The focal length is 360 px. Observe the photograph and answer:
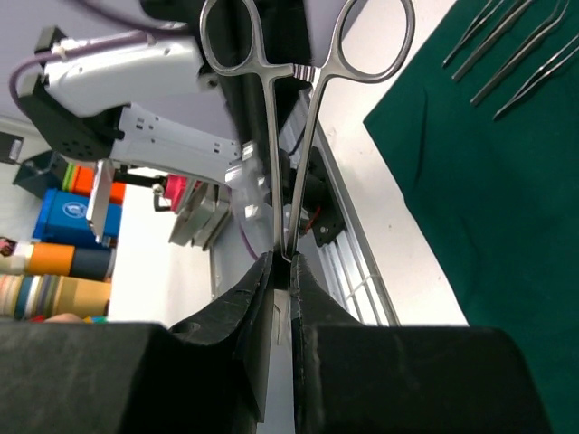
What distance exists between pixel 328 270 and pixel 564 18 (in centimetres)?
42.2

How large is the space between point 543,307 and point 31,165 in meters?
3.265

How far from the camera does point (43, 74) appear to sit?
0.350 m

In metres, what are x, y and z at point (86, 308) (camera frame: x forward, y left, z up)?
(2.305, 1.373, -0.613)

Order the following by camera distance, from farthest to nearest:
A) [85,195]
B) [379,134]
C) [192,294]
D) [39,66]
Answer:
[85,195] → [192,294] → [379,134] → [39,66]

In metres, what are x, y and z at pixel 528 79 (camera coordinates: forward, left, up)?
(0.353, -0.233, 0.136)

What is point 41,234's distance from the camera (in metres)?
2.503

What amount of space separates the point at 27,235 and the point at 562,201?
313.7 centimetres

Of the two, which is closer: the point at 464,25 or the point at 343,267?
the point at 464,25

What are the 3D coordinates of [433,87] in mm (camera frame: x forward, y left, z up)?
(461, -179, 166)

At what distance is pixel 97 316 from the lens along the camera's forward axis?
2.334 m

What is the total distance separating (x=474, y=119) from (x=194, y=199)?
0.847m

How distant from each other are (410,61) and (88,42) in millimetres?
407

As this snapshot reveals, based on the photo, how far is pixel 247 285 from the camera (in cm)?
10.4

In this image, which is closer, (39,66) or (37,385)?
(37,385)

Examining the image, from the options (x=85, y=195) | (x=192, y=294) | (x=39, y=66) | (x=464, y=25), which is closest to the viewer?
(x=39, y=66)

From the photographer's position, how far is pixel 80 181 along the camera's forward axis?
272.6 cm

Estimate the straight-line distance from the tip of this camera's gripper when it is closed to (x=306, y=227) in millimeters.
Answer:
493

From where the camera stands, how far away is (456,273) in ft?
1.251

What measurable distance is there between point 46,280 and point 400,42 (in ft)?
8.498

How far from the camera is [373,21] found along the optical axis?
61.7 cm

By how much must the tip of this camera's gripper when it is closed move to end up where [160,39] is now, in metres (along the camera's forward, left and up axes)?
(0.180, 0.122, 0.183)

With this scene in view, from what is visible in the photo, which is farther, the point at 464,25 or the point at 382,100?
the point at 382,100

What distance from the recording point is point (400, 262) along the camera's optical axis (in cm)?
45.5

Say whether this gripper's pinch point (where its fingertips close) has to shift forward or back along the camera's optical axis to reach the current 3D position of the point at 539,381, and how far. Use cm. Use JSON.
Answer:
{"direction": "forward", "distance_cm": 14.6}

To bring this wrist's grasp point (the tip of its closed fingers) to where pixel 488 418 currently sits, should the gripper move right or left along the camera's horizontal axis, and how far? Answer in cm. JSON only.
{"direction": "right", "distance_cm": 2.1}

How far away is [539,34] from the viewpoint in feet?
1.153
